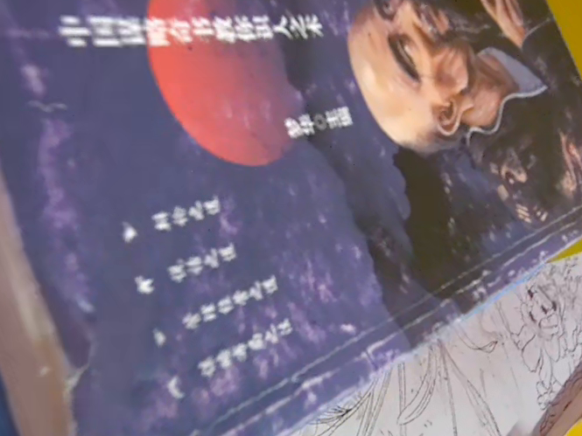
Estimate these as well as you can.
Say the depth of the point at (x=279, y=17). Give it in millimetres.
127 millimetres
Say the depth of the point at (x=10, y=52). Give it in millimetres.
84 millimetres
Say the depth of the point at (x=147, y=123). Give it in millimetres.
98 millimetres
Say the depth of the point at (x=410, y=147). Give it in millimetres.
148 millimetres
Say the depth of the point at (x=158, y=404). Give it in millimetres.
89 millimetres
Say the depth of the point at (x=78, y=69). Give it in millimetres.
91 millimetres
